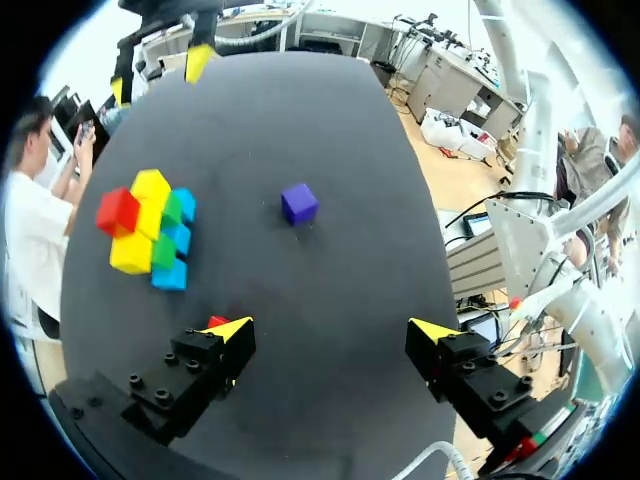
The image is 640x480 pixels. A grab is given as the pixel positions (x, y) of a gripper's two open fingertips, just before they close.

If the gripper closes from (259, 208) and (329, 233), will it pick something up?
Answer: No

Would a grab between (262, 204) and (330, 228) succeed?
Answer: Yes

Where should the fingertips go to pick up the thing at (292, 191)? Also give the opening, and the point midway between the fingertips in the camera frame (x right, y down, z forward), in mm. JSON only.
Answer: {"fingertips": [[290, 242], [311, 182]], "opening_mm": 86, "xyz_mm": [-33, -40, 242]}

